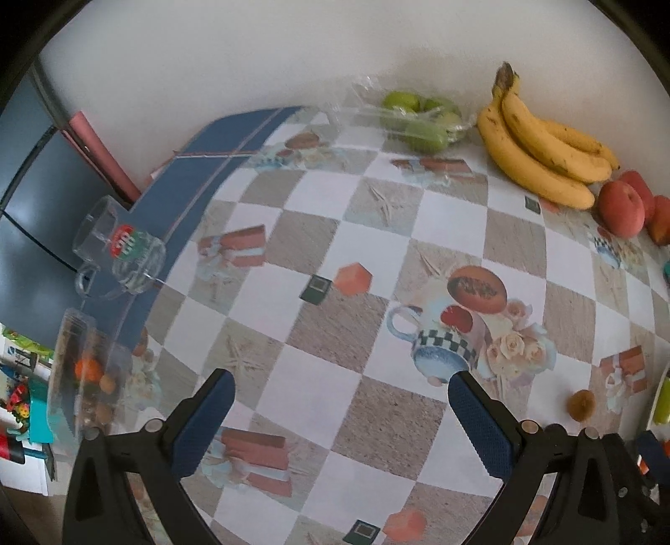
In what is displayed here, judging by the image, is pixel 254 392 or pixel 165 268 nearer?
pixel 254 392

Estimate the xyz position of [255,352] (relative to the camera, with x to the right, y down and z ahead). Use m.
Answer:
(-0.070, 0.048, 0.202)

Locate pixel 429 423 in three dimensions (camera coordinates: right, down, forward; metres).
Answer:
(0.064, 0.090, 0.157)

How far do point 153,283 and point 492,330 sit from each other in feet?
1.197

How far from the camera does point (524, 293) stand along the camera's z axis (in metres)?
0.176

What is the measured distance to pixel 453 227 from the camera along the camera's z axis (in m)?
0.212

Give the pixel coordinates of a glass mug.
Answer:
[119, 247]

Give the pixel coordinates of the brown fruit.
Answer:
(581, 404)

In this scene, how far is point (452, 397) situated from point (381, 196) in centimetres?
19.9

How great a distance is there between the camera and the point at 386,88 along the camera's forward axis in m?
0.287

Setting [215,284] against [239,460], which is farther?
[215,284]

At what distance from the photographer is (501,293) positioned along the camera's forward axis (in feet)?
0.596

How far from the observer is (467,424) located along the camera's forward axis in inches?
3.32

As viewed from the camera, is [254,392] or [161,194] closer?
[254,392]

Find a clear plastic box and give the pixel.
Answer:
[83,377]

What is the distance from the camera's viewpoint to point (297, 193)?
26.1cm

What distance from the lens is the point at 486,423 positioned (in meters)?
0.072

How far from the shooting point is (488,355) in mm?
166

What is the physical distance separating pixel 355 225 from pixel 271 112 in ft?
1.155

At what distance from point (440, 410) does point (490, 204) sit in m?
0.198
